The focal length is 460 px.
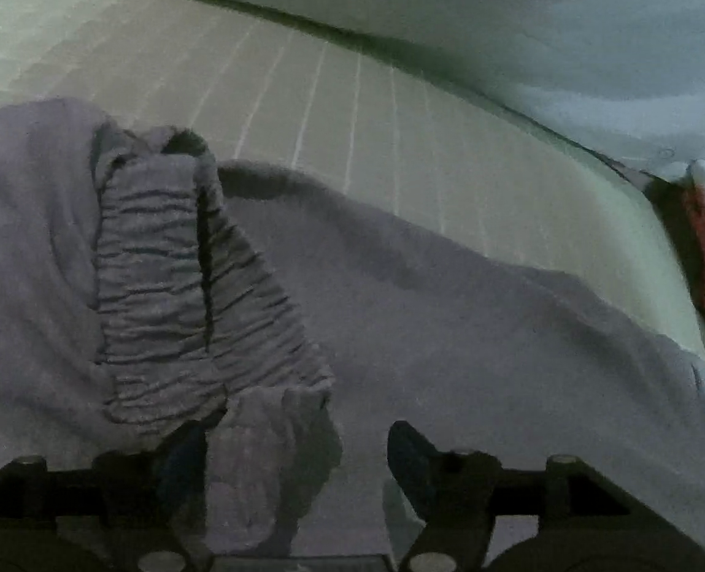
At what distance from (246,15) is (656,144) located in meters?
0.598

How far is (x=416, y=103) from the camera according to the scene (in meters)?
0.444

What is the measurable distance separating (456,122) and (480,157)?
52 mm

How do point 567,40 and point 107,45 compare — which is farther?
point 567,40

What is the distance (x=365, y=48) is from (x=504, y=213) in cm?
25.0

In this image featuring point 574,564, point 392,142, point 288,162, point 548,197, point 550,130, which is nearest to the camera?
point 574,564

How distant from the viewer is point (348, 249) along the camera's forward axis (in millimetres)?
261

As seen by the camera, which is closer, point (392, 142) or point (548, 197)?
point (392, 142)

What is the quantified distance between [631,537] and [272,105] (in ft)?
1.170

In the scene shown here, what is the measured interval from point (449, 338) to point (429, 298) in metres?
0.026

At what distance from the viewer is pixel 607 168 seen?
630mm

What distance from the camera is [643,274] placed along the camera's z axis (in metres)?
0.485

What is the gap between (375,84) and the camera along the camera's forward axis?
0.431 metres

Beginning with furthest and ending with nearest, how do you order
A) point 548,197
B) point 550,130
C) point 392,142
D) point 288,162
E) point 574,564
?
point 550,130, point 548,197, point 392,142, point 288,162, point 574,564

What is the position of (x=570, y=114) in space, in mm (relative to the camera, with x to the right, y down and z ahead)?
(300, -235, 542)

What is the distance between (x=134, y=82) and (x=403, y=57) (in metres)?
0.315

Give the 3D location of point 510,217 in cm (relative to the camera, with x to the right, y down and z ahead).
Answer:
(14.4, -6.3, 39.6)

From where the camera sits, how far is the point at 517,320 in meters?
0.289

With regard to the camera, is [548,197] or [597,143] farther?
[597,143]

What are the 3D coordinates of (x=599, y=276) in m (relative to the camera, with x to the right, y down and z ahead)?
(0.253, -0.014, 0.421)

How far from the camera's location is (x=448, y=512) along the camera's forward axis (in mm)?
74

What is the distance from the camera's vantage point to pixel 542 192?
18.02 inches

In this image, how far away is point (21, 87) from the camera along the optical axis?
25.4cm
